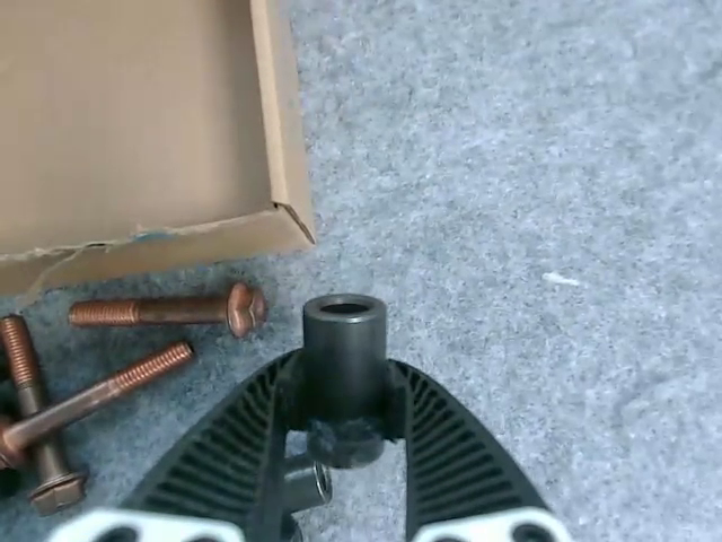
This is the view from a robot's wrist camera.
From the spot at column 123, row 133, how far is the sleeve at column 344, row 328?
Around 6.2 inches, point to point.
Can you tell how far the sleeve at column 344, row 328 is from the camera?
It's 4.4 inches away.
i need the depth for the spot at column 123, row 133
The depth is 8.4 inches.
